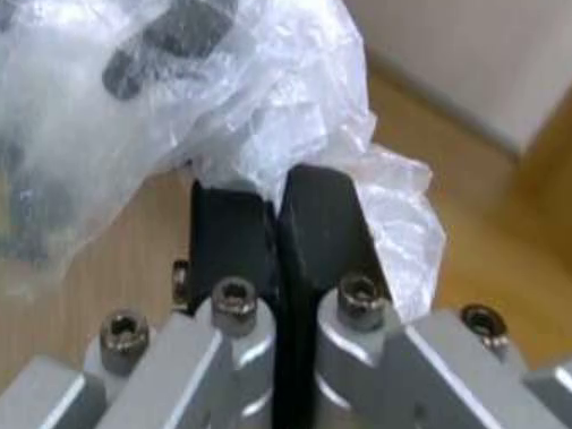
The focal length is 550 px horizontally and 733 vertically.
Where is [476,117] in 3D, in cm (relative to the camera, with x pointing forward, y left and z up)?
(107.7, -35.1, 13.8)

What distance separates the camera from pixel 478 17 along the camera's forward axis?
97.7 centimetres

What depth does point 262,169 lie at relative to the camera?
127 mm

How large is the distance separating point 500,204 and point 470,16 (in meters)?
0.265

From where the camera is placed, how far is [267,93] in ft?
0.413

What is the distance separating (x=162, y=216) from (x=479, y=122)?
0.691 meters

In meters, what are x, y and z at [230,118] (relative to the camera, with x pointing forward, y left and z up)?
(0.123, 0.013, 0.016)

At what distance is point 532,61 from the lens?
3.385 ft

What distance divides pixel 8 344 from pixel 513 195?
759 millimetres

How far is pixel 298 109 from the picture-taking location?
0.425 feet

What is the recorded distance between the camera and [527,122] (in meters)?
1.098

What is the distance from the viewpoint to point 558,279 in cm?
81.8

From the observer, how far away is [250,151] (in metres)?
0.125

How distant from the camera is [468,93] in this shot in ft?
3.455

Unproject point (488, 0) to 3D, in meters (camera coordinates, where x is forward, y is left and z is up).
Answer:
(0.962, -0.339, 0.272)
